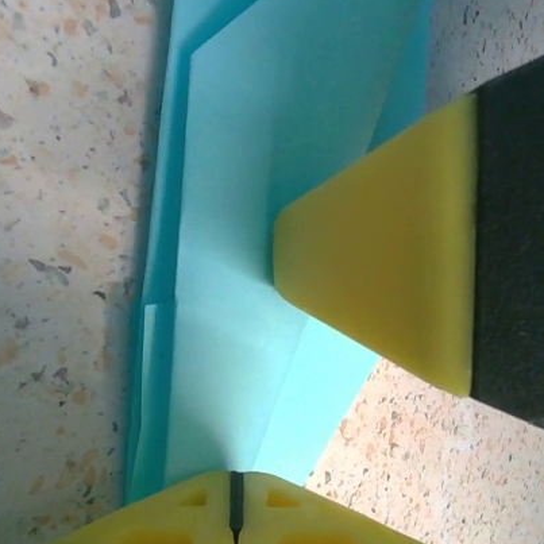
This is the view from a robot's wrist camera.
### In the left-right direction, how far is the paper at (x=245, y=253) from the fingers?
Right: 0.001 meters

### Project the fingertip-to-paper at (x=245, y=253) vector onto the approach axis: how long is it?
0.026 meters

